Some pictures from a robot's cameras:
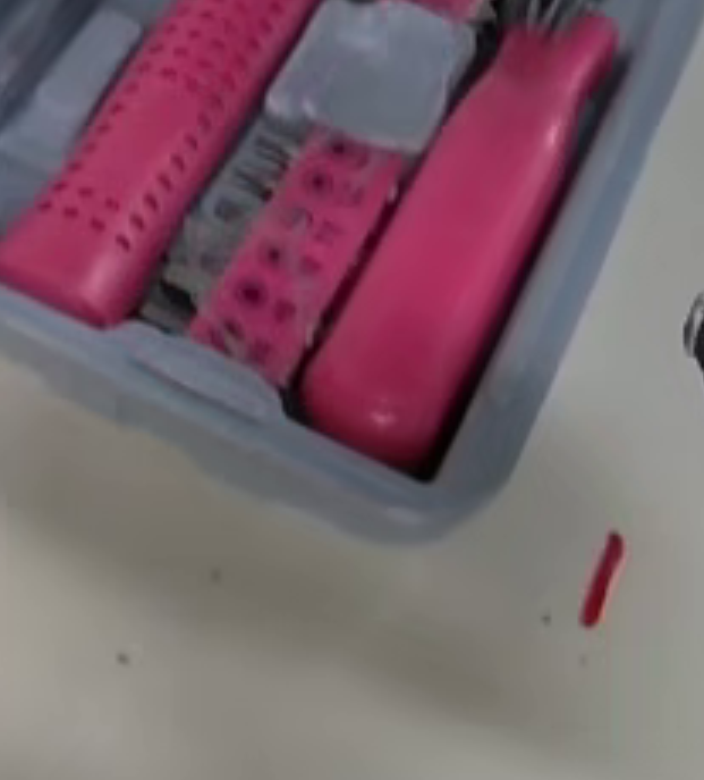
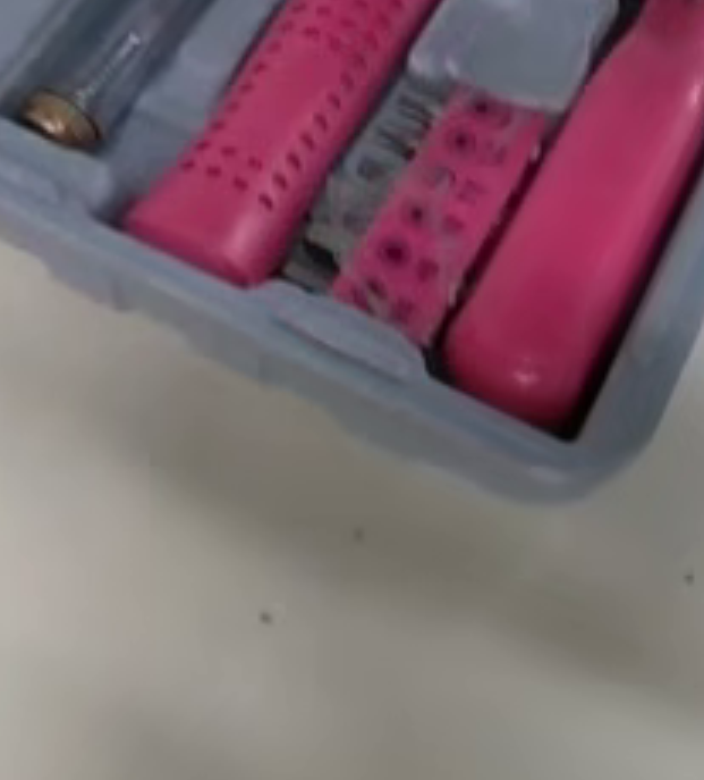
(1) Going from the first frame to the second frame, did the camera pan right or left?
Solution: Left
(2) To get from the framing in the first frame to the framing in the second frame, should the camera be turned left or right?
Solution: Left
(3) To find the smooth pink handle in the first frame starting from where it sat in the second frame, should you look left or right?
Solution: Left
